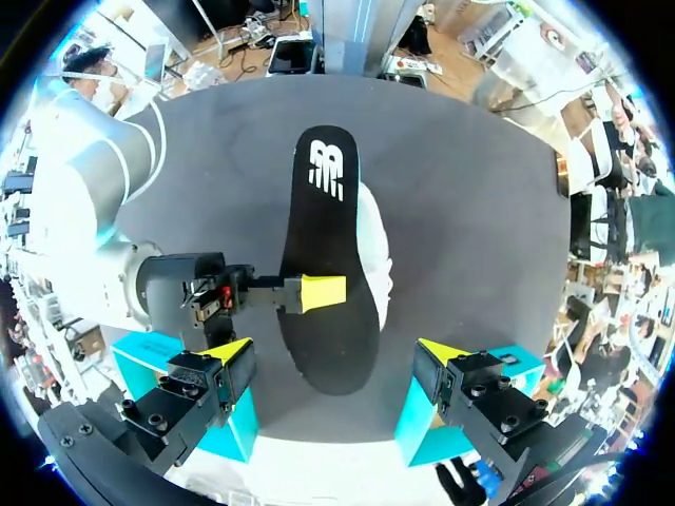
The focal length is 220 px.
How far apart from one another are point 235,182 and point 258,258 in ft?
0.540

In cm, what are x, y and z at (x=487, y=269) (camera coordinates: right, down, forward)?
(36.2, 2.6, 44.3)

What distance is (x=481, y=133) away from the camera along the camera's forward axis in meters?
0.399

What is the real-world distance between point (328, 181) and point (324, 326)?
0.403 feet

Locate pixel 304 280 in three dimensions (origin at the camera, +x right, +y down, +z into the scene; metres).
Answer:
(-0.023, 0.017, 0.161)

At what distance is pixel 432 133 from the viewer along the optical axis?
40.0cm

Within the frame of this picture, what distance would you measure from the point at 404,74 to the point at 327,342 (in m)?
1.111

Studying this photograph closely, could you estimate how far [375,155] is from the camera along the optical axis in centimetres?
40.6

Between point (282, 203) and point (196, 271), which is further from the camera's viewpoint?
point (282, 203)

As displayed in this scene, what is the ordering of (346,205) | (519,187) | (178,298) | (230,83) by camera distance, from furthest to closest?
(519,187)
(230,83)
(346,205)
(178,298)

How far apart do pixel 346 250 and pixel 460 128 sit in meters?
0.465

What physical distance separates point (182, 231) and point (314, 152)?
1.320 feet

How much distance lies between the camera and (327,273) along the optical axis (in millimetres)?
182

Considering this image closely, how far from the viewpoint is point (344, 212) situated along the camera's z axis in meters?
0.182

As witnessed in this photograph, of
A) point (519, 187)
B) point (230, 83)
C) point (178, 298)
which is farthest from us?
point (519, 187)

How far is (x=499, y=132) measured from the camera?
398 mm

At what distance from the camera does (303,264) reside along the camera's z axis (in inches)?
7.06

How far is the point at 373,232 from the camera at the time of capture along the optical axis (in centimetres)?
33.8

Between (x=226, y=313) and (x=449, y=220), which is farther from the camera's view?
(x=449, y=220)

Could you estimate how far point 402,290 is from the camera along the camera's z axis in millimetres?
443

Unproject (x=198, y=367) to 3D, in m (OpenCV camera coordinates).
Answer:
(-0.049, 0.039, 0.062)

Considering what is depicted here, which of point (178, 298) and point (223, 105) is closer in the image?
point (178, 298)

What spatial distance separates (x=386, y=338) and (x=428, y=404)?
0.177 meters
